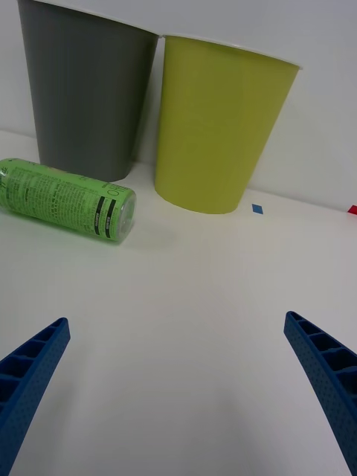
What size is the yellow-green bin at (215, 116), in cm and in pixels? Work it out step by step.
True span ≈ 22.6 cm
Opposite edges: (196, 211), (233, 47)
Span in pixels = sqrt((233 - 196)^2 + (211 - 47)^2) = 168 px
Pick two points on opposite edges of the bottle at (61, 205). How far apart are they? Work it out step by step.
True span ≈ 6.0 cm
Opposite edges: (57, 224), (70, 173)
Span in pixels = sqrt((70 - 57)^2 + (224 - 173)^2) = 53 px
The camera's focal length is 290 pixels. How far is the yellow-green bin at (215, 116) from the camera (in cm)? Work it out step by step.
Depth = focal length * true span / span in pixels = 290 * 22.6 / 168 = 39.0 cm
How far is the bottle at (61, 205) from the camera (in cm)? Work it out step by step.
Depth = focal length * true span / span in pixels = 290 * 6.0 / 53 = 32.8 cm
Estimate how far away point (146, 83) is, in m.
0.452
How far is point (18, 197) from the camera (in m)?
0.326
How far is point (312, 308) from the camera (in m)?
0.321
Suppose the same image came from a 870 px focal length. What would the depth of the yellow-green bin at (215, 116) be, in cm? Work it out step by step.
Depth = focal length * true span / span in pixels = 870 * 22.6 / 168 = 117.0 cm
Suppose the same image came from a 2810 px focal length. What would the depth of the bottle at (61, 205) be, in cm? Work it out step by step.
Depth = focal length * true span / span in pixels = 2810 * 6.0 / 53 = 318.1 cm
